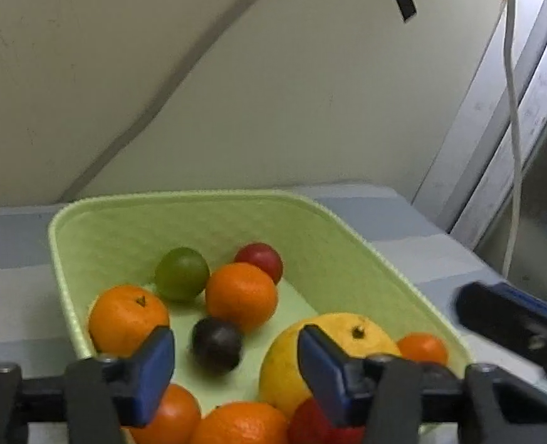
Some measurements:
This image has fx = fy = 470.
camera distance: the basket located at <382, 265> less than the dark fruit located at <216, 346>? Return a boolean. False
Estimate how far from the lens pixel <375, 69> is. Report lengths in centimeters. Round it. Maybe 41 cm.
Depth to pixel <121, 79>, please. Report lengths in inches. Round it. Close to 11 in.
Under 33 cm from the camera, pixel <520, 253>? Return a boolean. False
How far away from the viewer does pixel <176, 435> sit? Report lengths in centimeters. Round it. It's roughly 15 cm from the lens.
